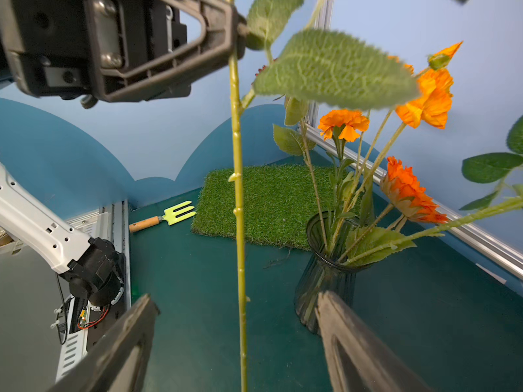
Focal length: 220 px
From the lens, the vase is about 13 in away.
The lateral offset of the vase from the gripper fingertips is 6 in to the right.
